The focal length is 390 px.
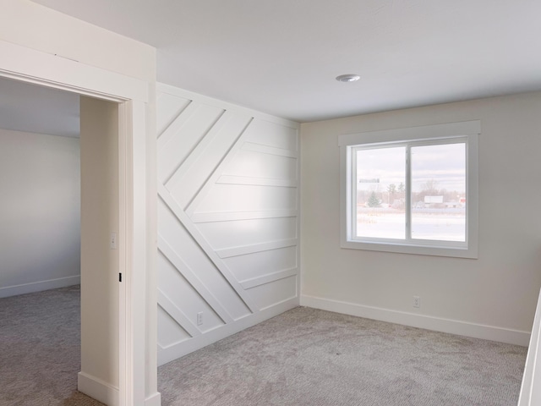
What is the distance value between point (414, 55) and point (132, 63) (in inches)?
74.8

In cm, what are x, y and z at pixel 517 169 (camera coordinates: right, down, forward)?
(238, -32, 373)

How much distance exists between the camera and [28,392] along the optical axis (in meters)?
2.89

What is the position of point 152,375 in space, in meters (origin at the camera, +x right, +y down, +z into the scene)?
(-0.79, 1.16, 2.59)

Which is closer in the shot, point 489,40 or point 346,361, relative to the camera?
point 489,40

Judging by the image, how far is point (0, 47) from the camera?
71.7 inches

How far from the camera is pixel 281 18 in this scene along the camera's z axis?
6.98 ft

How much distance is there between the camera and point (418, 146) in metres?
4.39

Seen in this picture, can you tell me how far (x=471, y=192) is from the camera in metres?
3.97

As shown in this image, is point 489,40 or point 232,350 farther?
point 232,350

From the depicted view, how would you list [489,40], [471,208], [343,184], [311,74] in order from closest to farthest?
[489,40] → [311,74] → [471,208] → [343,184]

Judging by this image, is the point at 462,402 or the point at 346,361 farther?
the point at 346,361

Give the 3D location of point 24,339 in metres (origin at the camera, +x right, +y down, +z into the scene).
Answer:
(-2.52, 1.40, 3.96)

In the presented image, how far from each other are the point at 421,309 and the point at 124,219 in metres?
3.34

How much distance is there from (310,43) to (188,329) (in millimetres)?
2662

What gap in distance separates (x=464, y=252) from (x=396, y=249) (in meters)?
0.70

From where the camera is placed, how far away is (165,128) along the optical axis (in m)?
3.40

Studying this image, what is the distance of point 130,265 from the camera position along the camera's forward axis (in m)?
2.44

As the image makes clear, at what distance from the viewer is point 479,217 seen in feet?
12.9

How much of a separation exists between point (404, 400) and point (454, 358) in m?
0.99

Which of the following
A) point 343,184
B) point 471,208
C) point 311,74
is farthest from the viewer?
point 343,184

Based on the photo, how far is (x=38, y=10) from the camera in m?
1.98

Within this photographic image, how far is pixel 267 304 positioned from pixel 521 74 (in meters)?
3.40
